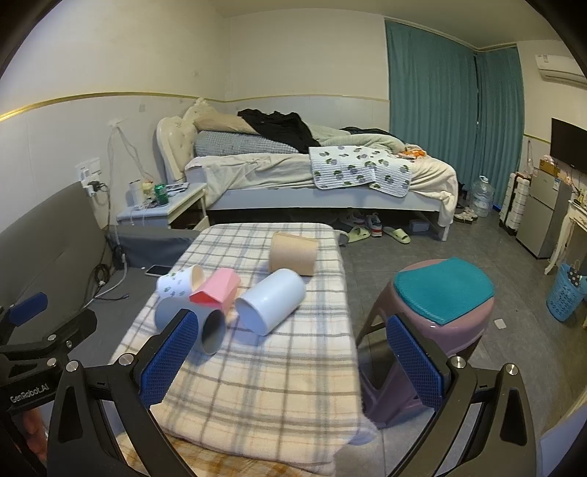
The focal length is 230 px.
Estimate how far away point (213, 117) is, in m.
1.569
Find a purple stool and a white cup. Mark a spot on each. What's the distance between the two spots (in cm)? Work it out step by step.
Purple stool: at (459, 337), depth ≈ 36.4 cm
White cup: at (270, 302), depth ≈ 31.2 cm
Gap across the image ≈ 41.1 cm
Depth gap = 36.4 - 31.2 = 5.2 cm
Straight-line distance = √(gap across the image² + depth gap²) = √(41.1² + 5.2²) = 41.4 cm
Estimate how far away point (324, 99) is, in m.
2.317
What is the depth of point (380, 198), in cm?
139.2
